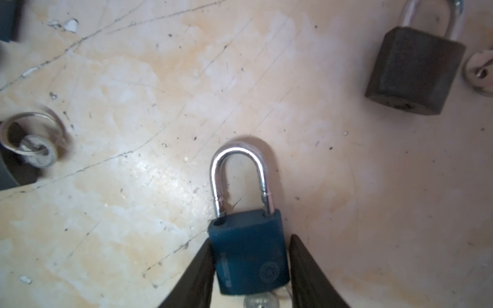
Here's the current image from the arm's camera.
The small blue padlock at [248, 253] has a depth from the camera of 3.3 inches.
